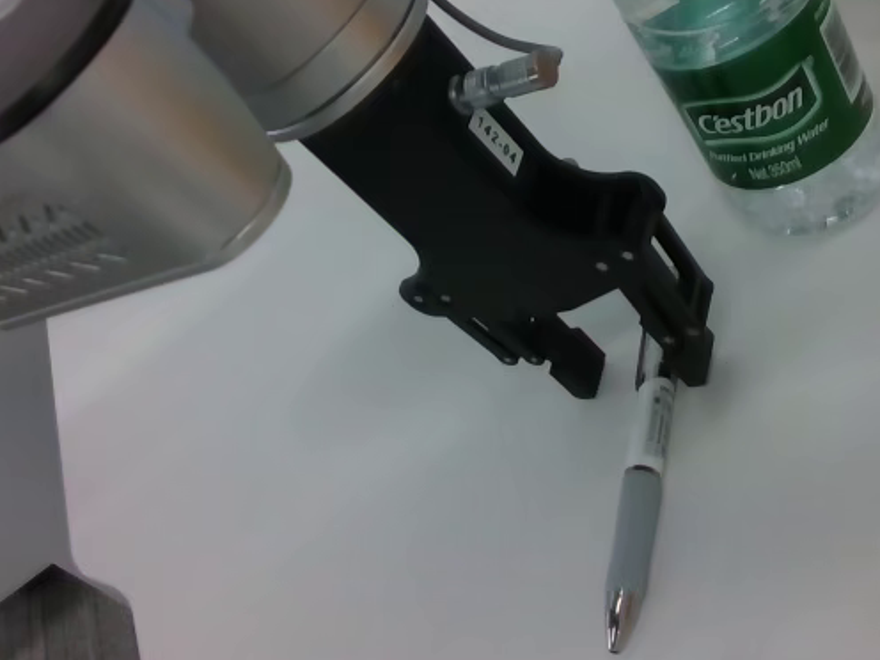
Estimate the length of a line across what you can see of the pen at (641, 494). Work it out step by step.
True span ≈ 1.3 cm
Opposite edges: (620, 491), (662, 497)
Apparent span = √((662 − 620)² + (497 − 491)²) = 42 px
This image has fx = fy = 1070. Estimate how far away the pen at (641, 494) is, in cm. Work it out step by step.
Distance = focal length × true span ÷ apparent span = 1070 × 1.3 ÷ 42 = 33.1 cm
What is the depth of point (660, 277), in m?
0.307
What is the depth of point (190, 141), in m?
0.186
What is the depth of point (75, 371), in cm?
58.2
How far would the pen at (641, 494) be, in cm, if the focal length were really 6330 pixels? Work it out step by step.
Distance = focal length × true span ÷ apparent span = 6330 × 1.3 ÷ 42 = 195.9 cm
